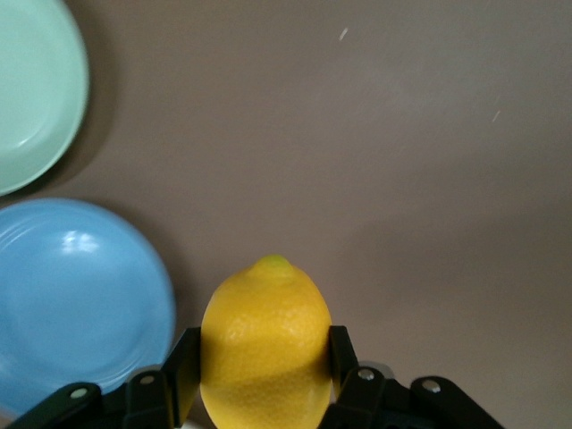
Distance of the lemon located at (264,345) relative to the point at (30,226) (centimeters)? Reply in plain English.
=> Taking depth into account, the point at (30,226) and the lemon located at (264,345) are 27.9 centimeters apart.
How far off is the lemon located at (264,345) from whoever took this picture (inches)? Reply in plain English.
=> From where the picture was taken, the lemon located at (264,345) is about 5.1 inches away.
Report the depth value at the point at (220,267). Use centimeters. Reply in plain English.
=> From the viewpoint of this photo, the point at (220,267) is 32.8 centimeters away.
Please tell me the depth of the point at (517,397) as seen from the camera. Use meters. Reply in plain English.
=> The point at (517,397) sits 0.344 meters from the camera.
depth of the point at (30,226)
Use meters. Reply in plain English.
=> The camera sees the point at (30,226) at a depth of 0.300 meters.
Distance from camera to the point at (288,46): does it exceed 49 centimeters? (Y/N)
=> N.
